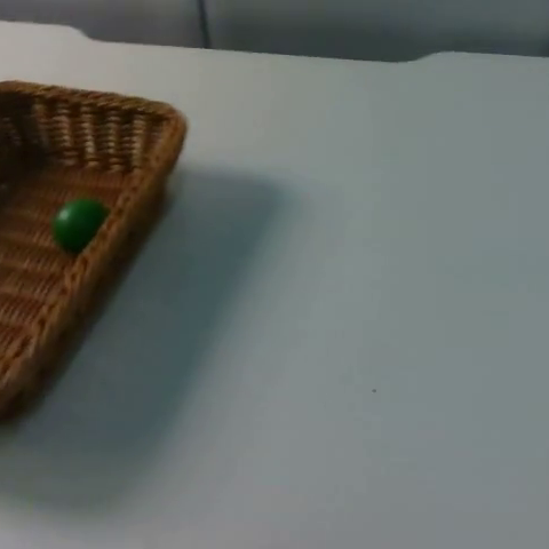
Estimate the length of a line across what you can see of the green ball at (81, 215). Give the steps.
Actual size: about 4.0 cm
Edge pixels: (60, 245), (93, 200)
Apparent size = sqrt((93 - 60)^2 + (245 - 200)^2) = 56 px
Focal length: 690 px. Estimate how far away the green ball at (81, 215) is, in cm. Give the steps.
Distance = focal length * actual size / apparent size = 690 * 4.0 / 56 = 49.3 cm
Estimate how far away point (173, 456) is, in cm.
42.1
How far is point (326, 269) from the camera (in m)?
0.53
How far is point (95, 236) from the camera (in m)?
0.46
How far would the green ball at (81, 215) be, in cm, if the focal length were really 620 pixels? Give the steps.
Distance = focal length * actual size / apparent size = 620 * 4.0 / 56 = 44.3 cm
